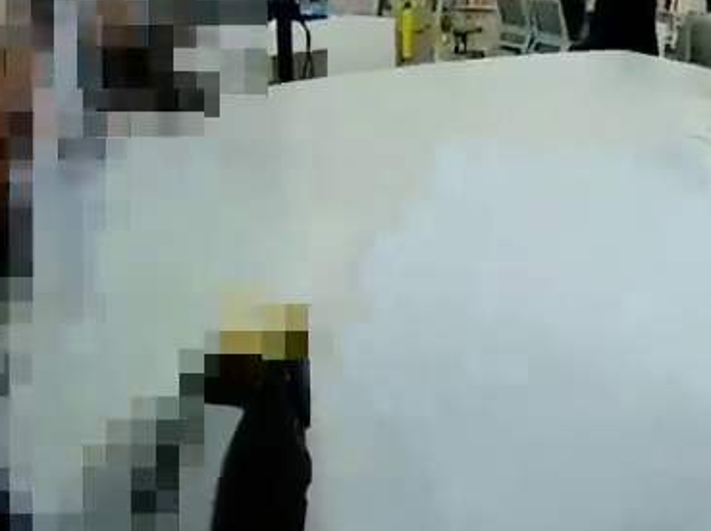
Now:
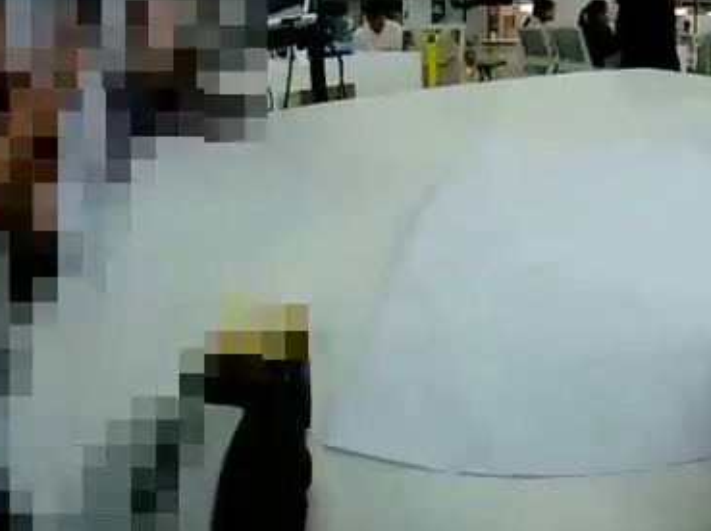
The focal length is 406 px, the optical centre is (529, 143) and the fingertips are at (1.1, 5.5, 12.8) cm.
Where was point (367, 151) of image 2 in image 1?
[343, 136]
